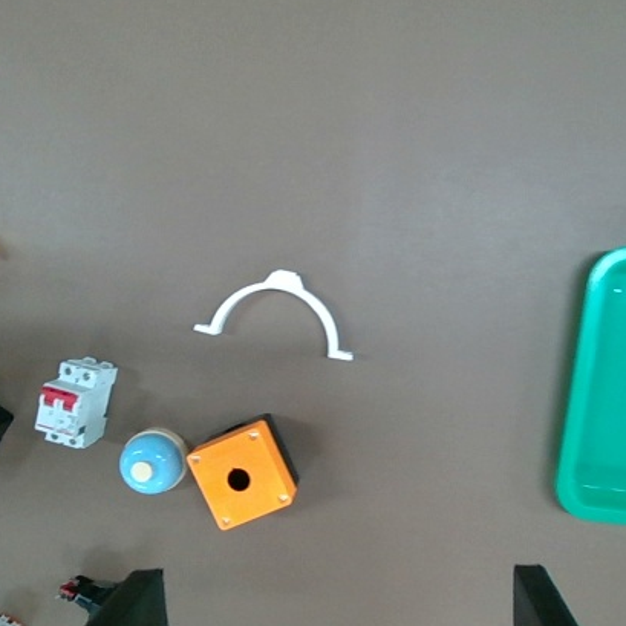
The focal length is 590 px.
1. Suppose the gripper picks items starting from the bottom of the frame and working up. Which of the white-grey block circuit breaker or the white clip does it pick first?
the white-grey block circuit breaker
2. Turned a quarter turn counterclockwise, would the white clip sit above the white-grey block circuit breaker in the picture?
yes
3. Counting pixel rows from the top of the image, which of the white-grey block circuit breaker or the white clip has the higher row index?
the white-grey block circuit breaker
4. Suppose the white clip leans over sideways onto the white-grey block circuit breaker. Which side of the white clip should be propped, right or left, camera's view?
left
